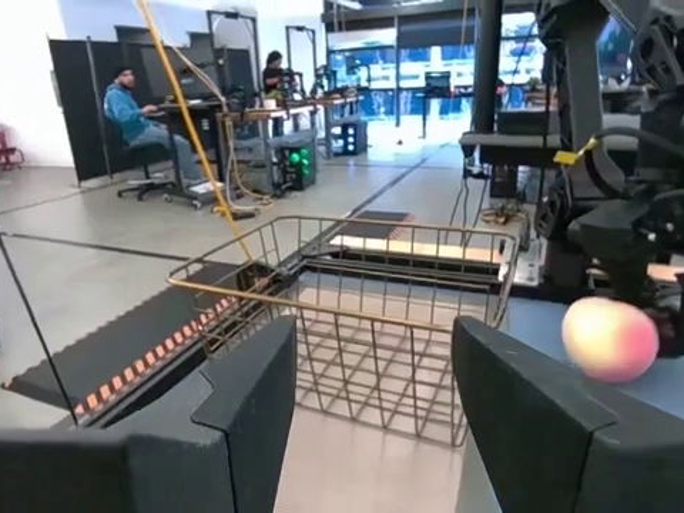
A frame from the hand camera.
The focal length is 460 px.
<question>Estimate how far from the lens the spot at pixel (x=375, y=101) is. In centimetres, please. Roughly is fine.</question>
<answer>565 centimetres</answer>
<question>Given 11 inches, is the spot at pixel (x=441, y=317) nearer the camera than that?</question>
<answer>No</answer>
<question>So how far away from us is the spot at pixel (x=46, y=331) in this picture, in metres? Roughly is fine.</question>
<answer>2.40 metres</answer>
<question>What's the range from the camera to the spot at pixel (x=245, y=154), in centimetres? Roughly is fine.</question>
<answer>537 centimetres</answer>
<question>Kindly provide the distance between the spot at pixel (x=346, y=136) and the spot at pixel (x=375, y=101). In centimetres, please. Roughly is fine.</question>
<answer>53 centimetres</answer>
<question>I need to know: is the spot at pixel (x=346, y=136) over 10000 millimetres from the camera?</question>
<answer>No</answer>
